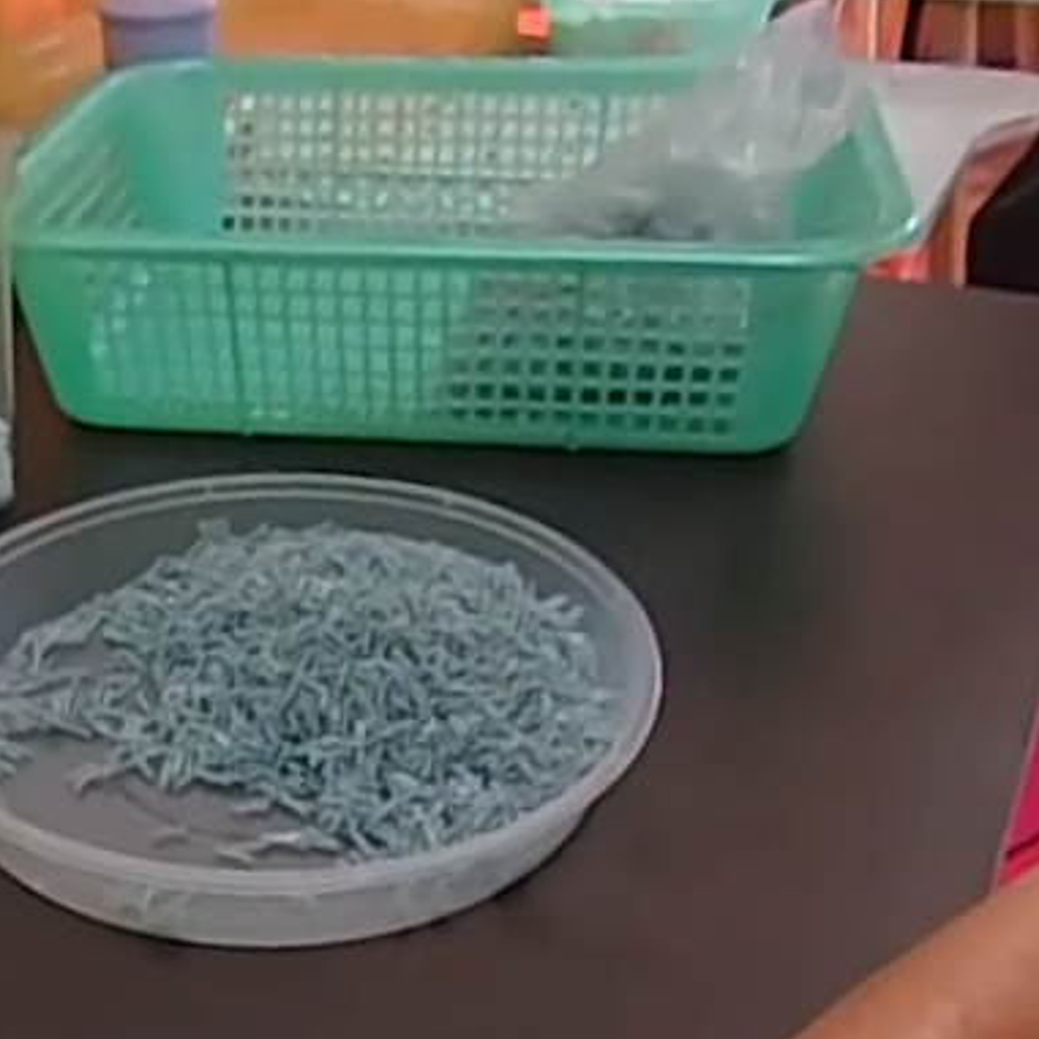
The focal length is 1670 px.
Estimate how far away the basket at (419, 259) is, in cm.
77.7
